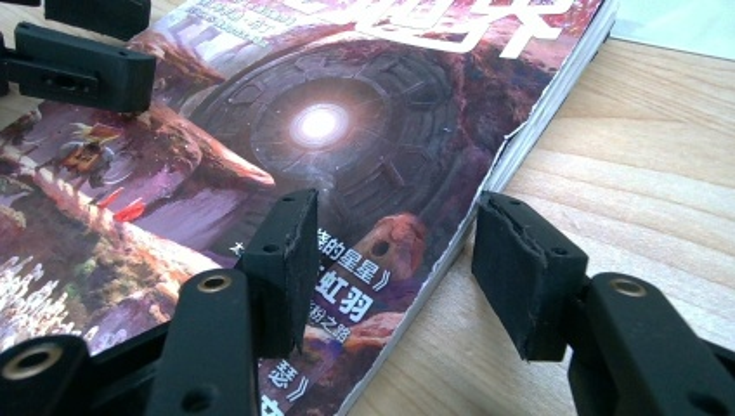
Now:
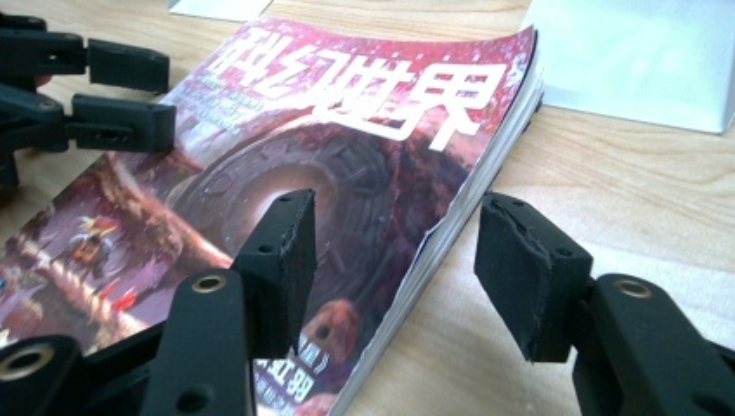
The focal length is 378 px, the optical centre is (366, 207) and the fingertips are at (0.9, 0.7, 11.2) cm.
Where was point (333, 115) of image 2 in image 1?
[379, 31]
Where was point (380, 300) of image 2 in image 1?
[451, 211]
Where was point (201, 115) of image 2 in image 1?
[222, 26]
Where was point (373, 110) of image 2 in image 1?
[428, 25]
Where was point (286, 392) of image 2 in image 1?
[339, 310]
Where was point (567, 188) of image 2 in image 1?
[659, 122]
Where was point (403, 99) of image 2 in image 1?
[462, 14]
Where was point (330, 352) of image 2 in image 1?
[391, 268]
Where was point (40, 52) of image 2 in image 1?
out of view
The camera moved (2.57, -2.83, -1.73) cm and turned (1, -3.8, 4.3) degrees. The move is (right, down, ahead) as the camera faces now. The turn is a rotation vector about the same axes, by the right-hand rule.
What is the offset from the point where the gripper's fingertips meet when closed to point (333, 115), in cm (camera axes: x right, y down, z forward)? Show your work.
Match in image 1: (379, 31)
Lens distortion: small
With the camera's turn undone = (379, 31) rotated by (-1, 3.8, -4.3) degrees = (391, 37)
Parallax in y = 37 - 115 = -78 px
Pixels from centre = 37 - 207 = -170 px
Depth = (focal length * move down - pixels from centre * move ahead) / parallax = (378 * (-2.83) - (-170) * (-1.73)) / (-78) = (-1069.74 - 294.1) / (-78) = -1363.84 / (-78) = 17.5 cm
Right of the camera = (x - centre x) * depth / focal length = (333 - 366) * 17.5 / 378 = -1.5 cm
Down from the camera = (y - centre y) * depth / focal length = (115 - 207) * 17.5 / 378 = -4.3 cm
From the fingertips = (right, down, depth) - fingertips = (-1.5, -4.3, 17.5) - (0.9, 0.7, 11.2) = (-2.4, -5.0, 6.3) cm
Is that point where the fingertips would close? no
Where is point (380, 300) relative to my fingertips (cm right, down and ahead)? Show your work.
Match in image 1: (451, 211)
Lens distortion: small
With the camera's turn undone = (451, 211) rotated by (-1, 3.8, -4.3) degrees = (478, 210)
Parallax in x = 478 - 380 = 98 px
Pixels from centre = 478 - 366 = 112 px
Depth = (focal length * move right - pixels from centre * move ahead) / parallax = (378 * 2.57 - 112 * (-1.73)) / 98 = (971.46 - (-193.76)) / 98 = 1165.22 / 98 = 11.9 cm
Right of the camera = (x - centre x) * depth / focal length = (380 - 366) * 11.9 / 378 = 0.4 cm
Down from the camera = (y - centre y) * depth / focal length = (300 - 207) * 11.9 / 378 = 2.9 cm
From the fingertips = (right, down, depth) - fingertips = (0.4, 2.9, 11.9) - (0.9, 0.7, 11.2) = (-0.5, 2.2, 0.7) cm
Is that point where the fingertips would close? no
